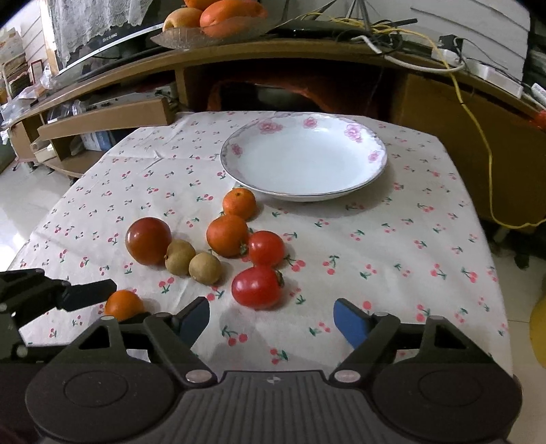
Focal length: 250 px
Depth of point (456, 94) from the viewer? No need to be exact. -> 278 mm
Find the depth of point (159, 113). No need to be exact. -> 399 mm
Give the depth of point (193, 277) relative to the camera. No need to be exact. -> 188 mm
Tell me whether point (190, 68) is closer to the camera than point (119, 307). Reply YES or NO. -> NO
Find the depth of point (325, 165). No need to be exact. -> 278 mm
